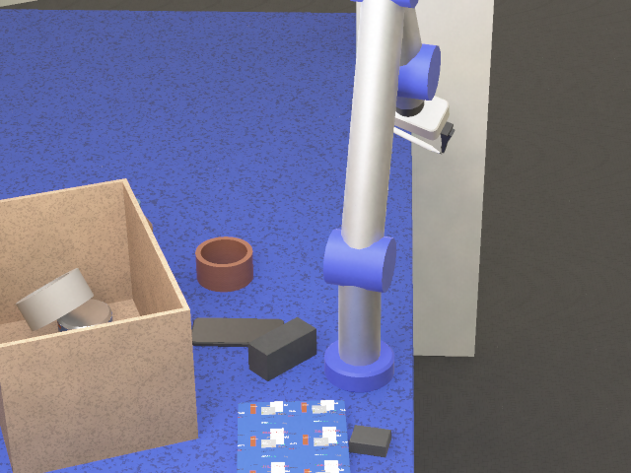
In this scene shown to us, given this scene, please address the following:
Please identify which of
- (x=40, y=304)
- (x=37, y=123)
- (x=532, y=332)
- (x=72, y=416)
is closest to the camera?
(x=72, y=416)

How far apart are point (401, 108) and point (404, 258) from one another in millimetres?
402

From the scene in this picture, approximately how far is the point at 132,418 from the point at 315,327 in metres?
0.340

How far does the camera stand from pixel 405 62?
2.125 metres

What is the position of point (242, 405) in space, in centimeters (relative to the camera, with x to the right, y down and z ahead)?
(-10.6, 24.3, 219.6)

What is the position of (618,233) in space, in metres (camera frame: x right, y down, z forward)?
(0.813, -0.009, 4.099)

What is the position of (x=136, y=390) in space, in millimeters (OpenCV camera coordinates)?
(-244, 210, 2081)

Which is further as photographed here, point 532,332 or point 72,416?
point 532,332

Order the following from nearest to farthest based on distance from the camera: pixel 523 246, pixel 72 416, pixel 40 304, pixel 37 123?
pixel 72 416, pixel 40 304, pixel 37 123, pixel 523 246

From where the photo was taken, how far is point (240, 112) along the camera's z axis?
3.018m

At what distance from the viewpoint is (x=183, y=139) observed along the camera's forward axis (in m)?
2.925

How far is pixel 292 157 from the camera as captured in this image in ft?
9.386

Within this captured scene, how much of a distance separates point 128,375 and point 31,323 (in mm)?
284

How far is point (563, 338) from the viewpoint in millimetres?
3688

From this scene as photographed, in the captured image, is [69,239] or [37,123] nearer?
[69,239]

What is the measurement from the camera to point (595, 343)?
367.0 centimetres

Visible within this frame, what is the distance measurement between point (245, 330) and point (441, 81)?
42.12 inches

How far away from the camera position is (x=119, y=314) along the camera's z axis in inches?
95.18

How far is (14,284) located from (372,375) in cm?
58.2

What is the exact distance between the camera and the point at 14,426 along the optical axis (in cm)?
204.3

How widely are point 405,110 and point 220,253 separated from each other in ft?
1.521

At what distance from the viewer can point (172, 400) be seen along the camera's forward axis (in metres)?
2.109

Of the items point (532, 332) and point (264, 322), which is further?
point (532, 332)
